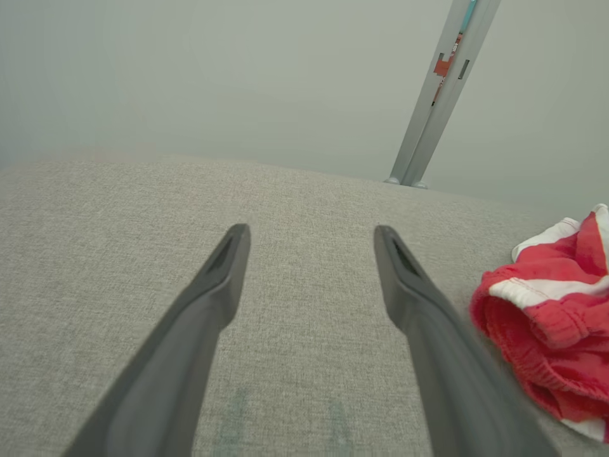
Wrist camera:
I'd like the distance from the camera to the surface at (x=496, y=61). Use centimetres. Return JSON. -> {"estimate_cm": 55.6}
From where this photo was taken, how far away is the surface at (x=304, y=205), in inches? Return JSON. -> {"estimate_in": 11.9}
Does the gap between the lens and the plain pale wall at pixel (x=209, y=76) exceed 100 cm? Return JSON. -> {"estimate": false}
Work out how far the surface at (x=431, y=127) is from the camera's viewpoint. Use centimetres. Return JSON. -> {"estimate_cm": 63.4}
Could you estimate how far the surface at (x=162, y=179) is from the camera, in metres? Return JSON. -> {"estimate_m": 0.307}
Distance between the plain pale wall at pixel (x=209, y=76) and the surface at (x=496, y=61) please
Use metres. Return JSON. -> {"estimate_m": 0.539}
